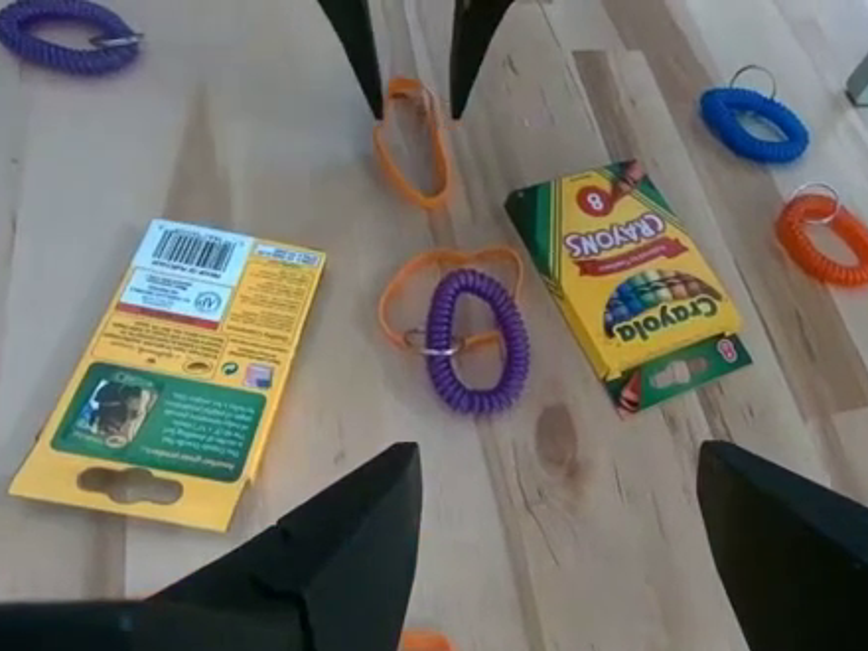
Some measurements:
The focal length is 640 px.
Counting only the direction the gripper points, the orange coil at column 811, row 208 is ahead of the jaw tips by 0.23 m.
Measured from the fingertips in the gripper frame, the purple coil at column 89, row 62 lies 0.21 m left, 0.08 m up and 0.22 m forward.
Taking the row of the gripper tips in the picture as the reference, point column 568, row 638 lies below it.
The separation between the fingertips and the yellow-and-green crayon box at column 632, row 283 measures 0.18 m.
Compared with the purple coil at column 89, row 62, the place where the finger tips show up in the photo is lower.
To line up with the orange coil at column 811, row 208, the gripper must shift right.
